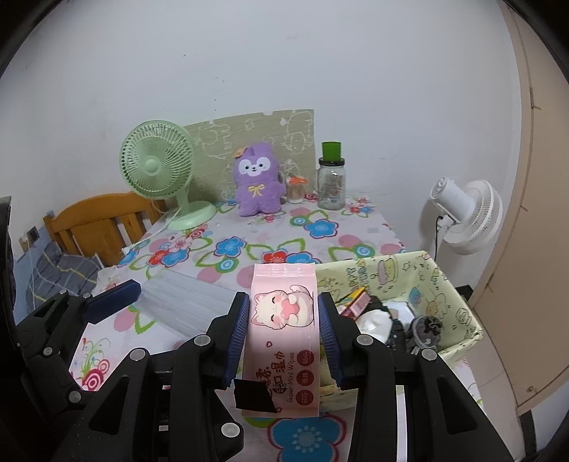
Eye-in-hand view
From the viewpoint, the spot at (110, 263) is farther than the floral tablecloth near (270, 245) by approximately 36.9 centimeters.
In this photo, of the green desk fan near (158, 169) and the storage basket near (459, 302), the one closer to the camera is the storage basket.
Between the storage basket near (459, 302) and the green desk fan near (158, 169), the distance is 61.8 centimeters.
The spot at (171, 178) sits 47.9 centimeters from the camera.
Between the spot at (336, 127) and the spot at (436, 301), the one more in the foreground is the spot at (436, 301).
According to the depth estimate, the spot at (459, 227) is 56.3 centimeters from the camera.
